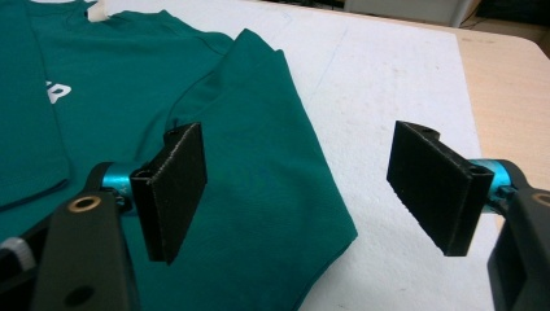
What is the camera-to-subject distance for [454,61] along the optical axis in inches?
11.13

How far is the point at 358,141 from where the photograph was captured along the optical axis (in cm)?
19.2

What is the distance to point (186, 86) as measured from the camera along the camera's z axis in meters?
0.230

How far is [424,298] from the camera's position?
0.392 feet

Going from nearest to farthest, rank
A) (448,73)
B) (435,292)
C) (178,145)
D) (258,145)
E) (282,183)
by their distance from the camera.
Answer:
(178,145)
(435,292)
(282,183)
(258,145)
(448,73)

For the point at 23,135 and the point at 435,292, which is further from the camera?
the point at 23,135

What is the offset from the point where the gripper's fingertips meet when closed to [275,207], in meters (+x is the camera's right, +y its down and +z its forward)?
(-0.008, 0.021, 0.035)

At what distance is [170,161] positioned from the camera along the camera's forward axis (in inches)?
3.17

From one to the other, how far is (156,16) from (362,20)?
0.829 feet

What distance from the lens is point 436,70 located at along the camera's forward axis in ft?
0.880

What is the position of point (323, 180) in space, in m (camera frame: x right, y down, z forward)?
(0.027, 0.014, 0.154)

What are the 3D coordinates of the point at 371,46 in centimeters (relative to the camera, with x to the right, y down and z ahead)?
(10.6, -11.9, 30.6)

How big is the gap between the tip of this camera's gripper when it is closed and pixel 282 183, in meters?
0.047

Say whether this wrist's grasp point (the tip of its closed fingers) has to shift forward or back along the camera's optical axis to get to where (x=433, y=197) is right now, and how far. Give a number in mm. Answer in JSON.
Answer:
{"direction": "back", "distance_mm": 27}

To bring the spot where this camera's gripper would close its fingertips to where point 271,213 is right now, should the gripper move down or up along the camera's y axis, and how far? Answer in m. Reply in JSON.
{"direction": "down", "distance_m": 0.023}

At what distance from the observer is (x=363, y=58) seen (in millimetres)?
282

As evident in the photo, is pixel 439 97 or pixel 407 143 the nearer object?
pixel 407 143

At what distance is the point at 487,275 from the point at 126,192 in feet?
0.500

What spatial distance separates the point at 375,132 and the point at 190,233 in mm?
139

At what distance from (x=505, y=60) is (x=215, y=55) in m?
0.297

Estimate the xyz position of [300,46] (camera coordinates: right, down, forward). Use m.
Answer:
(0.027, -0.117, 0.301)

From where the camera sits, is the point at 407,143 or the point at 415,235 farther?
the point at 415,235

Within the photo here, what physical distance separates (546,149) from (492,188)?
6.72 inches

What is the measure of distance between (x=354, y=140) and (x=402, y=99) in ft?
0.241

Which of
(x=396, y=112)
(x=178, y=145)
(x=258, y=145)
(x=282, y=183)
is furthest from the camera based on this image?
(x=396, y=112)

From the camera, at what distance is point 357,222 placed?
146mm

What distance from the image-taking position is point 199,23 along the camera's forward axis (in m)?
0.340
